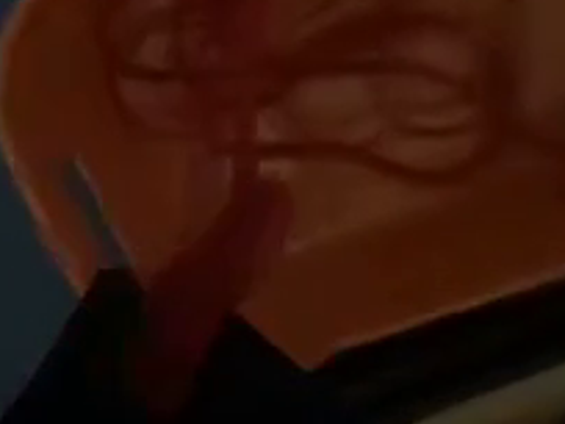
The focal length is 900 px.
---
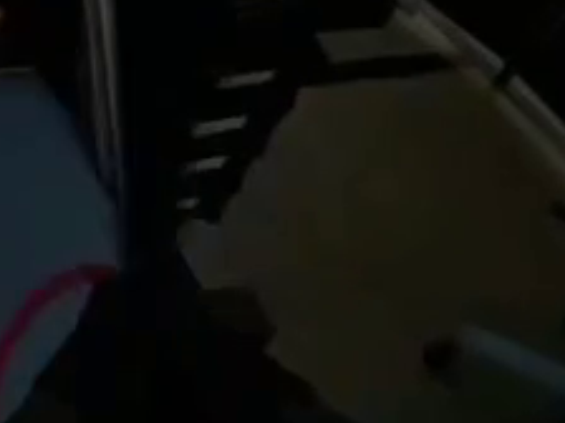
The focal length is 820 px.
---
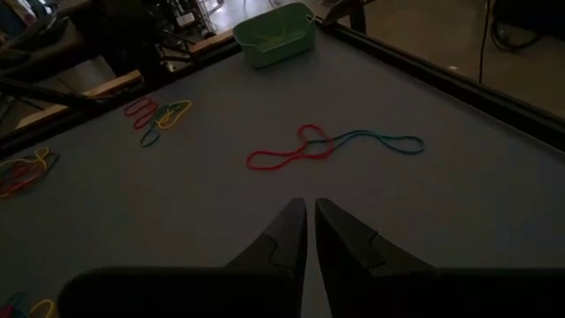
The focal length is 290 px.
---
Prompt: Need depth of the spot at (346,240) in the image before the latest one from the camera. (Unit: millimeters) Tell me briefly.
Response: Depth: 1747 millimetres.

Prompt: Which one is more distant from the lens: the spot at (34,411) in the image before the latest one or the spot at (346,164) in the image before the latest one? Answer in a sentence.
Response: The spot at (346,164) in the image before the latest one is further.

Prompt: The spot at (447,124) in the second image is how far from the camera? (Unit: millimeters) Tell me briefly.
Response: Around 2183 millimetres.

